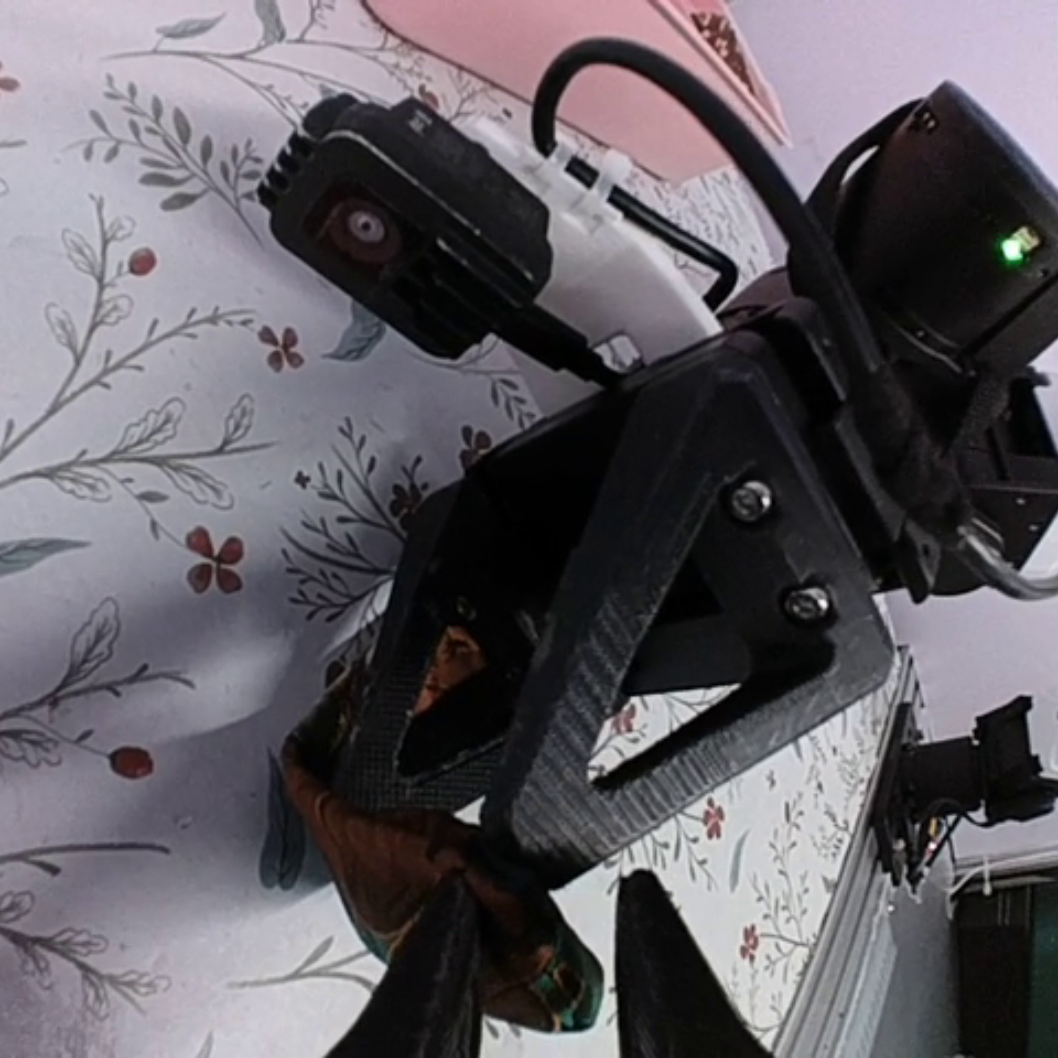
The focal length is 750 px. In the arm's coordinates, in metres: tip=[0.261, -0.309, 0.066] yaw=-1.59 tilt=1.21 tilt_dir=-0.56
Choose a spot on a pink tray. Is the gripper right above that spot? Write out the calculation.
Pink tray: pixel (503, 42)
Spot straight below the gripper: (287, 881)
Offset right in the picture: about 0.012 m
Offset up in the picture: about 0.282 m
Picture right, in the arm's axes = (cos(yaw), sin(yaw)) = (cos(-1.59), sin(-1.59)) = (-0.019, -1.000)
Picture up, in the arm's axes = (-sin(yaw), cos(yaw)) = (1.000, -0.019)
Move = offset right * picture right + offset up * picture up = 0.012 * (-0.019, -1.000) + 0.282 * (1.000, -0.019) = (0.282, -0.017) m
Goal = tip + move = (0.261, -0.309) + (0.282, -0.017) = (0.543, -0.326) m
Length of the move = sqrt(0.282^2 + (-0.017)^2) = 0.283 m
Lined up (within 0.02 m)? 0.283 >= 0.02, so no
